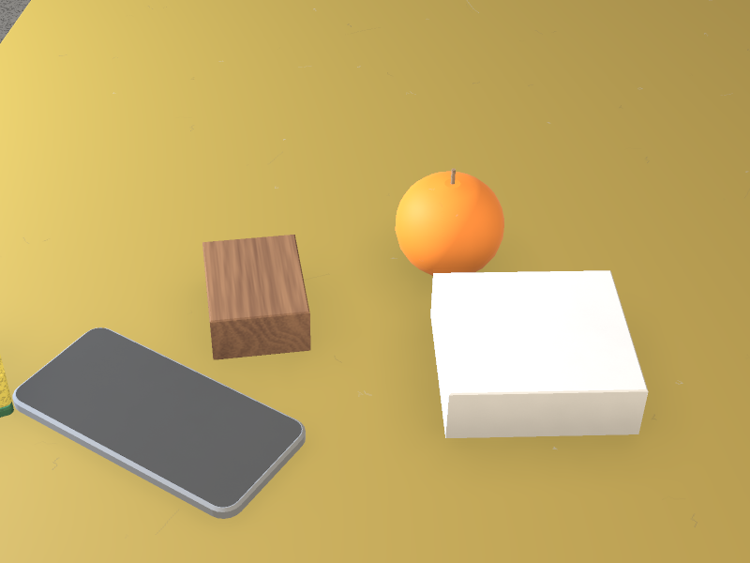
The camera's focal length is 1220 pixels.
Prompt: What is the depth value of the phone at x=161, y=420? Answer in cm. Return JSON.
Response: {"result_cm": 65.3}

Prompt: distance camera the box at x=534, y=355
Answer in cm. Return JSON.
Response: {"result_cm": 66.0}

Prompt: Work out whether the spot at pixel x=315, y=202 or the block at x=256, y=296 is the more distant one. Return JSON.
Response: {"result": "spot at pixel x=315, y=202"}

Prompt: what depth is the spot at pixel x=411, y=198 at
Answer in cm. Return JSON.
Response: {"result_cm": 73.9}

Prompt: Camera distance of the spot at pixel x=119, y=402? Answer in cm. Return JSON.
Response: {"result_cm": 66.3}

